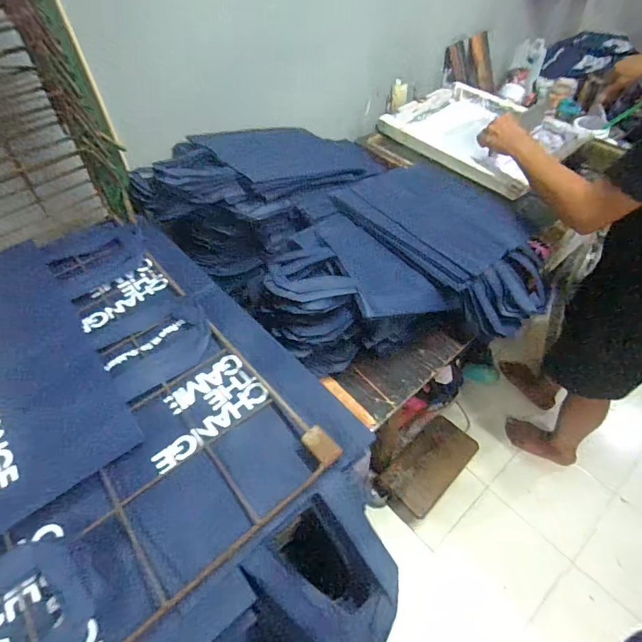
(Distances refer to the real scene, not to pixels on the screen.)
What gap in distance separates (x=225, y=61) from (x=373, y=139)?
1.571 ft

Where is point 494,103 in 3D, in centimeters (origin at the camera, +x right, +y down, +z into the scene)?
(51.2, -64.4, 120.9)

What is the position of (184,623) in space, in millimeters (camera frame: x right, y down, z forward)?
(-139, 308, 416)

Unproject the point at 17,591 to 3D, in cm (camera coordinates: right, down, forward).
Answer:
(-28.5, 25.4, 38.4)

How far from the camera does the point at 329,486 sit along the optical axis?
0.43 meters

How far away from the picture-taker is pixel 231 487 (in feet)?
1.38

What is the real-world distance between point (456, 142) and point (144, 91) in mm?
826

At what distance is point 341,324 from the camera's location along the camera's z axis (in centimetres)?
74.6

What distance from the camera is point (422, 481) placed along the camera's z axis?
4.429 ft

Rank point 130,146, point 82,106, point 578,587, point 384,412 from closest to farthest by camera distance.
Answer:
1. point 82,106
2. point 384,412
3. point 130,146
4. point 578,587

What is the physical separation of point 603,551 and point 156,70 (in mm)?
1948

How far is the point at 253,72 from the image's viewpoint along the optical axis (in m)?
1.20

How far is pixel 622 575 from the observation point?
1.26 m

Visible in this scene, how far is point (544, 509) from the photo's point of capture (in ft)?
4.60

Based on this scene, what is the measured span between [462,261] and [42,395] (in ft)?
2.40

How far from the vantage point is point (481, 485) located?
146.5 cm

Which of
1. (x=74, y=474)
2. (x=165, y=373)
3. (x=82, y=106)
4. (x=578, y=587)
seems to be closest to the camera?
(x=74, y=474)

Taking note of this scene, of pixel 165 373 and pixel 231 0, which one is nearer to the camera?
pixel 165 373

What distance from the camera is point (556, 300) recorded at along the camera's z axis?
4.463 ft

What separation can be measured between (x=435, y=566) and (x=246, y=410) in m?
1.16

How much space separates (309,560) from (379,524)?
1.08 m

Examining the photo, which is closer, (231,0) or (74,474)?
(74,474)

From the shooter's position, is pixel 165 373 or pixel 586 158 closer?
pixel 165 373
